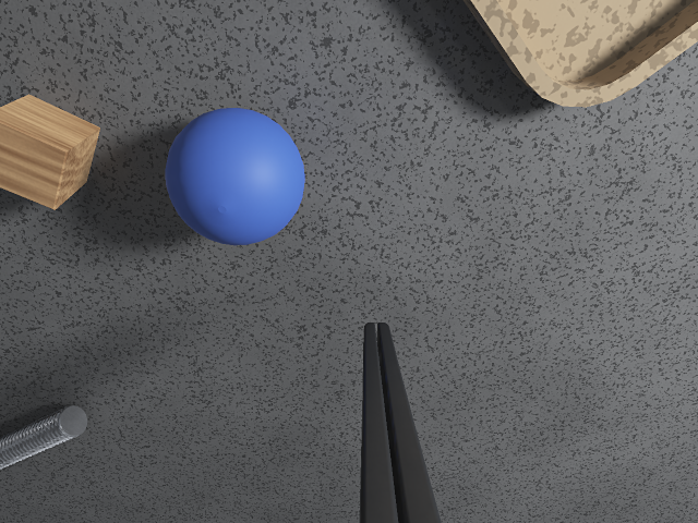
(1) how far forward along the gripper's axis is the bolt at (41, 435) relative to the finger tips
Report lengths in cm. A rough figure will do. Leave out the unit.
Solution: 4
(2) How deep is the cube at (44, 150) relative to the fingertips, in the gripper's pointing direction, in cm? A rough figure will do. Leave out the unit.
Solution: 4
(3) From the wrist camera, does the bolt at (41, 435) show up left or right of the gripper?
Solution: left
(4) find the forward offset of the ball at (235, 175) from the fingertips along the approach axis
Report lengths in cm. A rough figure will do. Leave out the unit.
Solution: 2
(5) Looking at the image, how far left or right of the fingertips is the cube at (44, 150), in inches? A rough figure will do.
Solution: left by 4
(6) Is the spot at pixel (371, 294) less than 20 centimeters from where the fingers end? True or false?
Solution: True
